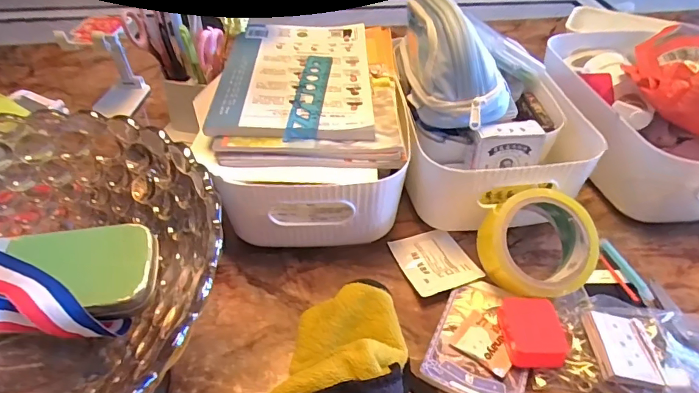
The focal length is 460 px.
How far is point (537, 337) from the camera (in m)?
0.392
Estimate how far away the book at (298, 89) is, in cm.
53.0
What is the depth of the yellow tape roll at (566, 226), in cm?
44.6
